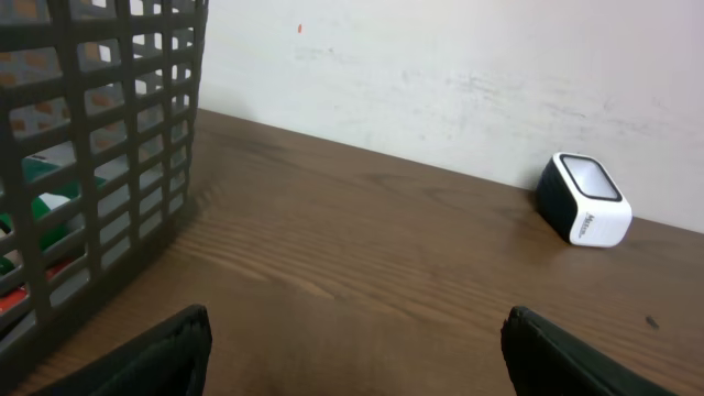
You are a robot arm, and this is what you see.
more remote of the spot at <140, 237> and the spot at <637, 124> - The spot at <637, 124>.
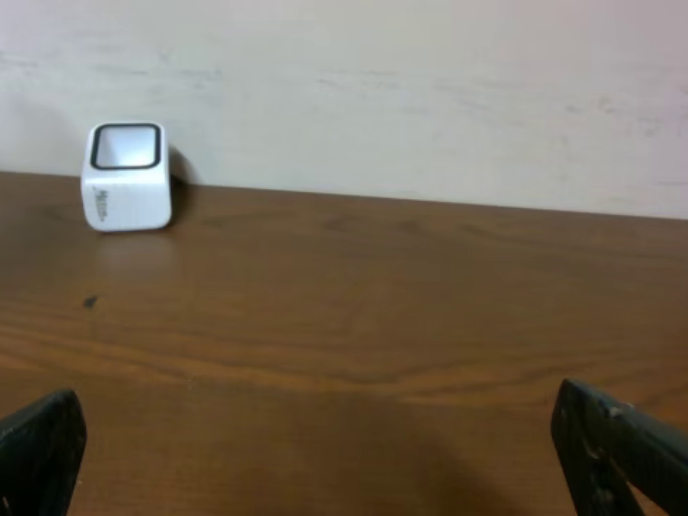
more remote of the spot at <469, 234> and the spot at <445, 295> - The spot at <469, 234>.
